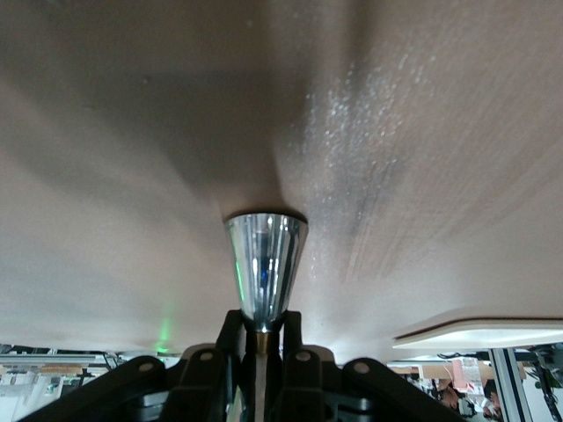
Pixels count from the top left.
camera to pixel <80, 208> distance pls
0.150 meters
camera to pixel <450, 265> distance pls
0.226 meters
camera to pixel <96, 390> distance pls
0.099 meters
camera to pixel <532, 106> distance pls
0.093 meters
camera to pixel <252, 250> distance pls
0.145 meters
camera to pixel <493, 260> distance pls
0.216 meters
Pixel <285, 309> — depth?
0.151 meters
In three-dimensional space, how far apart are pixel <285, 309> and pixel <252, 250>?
0.031 meters
